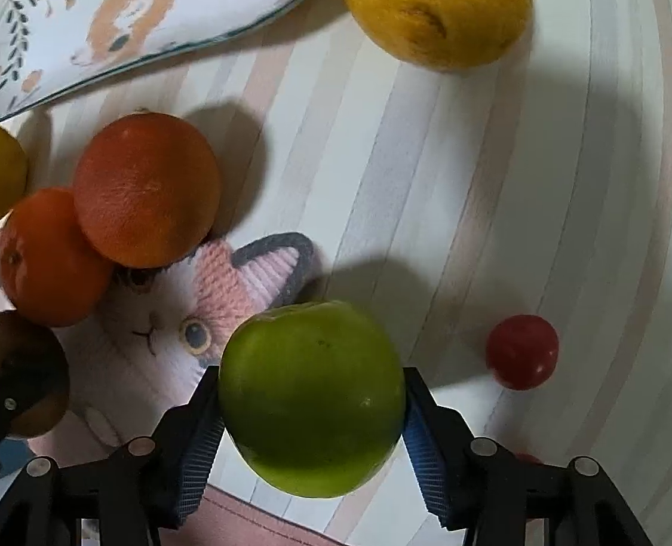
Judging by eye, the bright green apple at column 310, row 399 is 8 cm from the camera.
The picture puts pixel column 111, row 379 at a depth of 16 cm.
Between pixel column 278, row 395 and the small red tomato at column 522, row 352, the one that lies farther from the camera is the small red tomato at column 522, row 352.
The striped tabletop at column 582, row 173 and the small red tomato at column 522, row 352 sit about 7 cm from each other.
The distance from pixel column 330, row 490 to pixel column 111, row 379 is 13 cm.
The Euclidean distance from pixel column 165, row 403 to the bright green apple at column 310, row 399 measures 11 cm.
